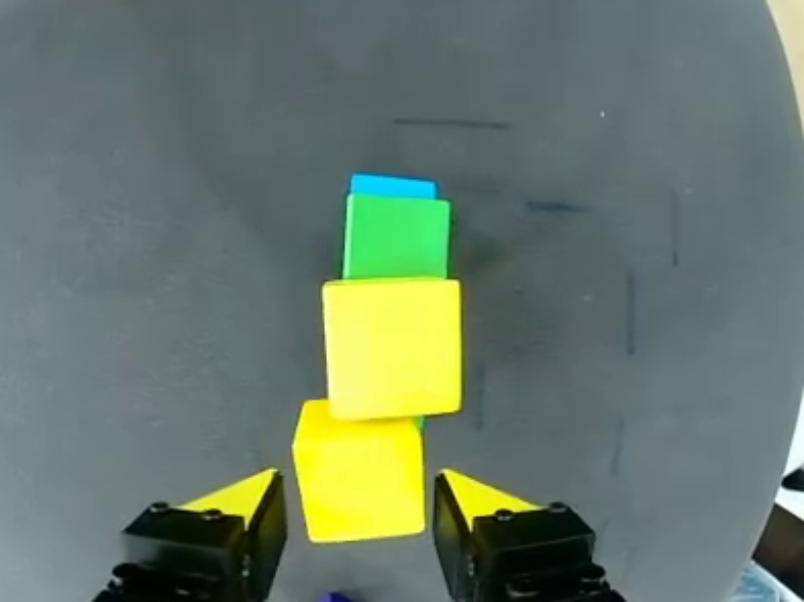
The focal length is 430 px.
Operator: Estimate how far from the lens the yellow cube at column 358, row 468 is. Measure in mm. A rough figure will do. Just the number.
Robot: 96
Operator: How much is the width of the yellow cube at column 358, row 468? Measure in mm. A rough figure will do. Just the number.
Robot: 30
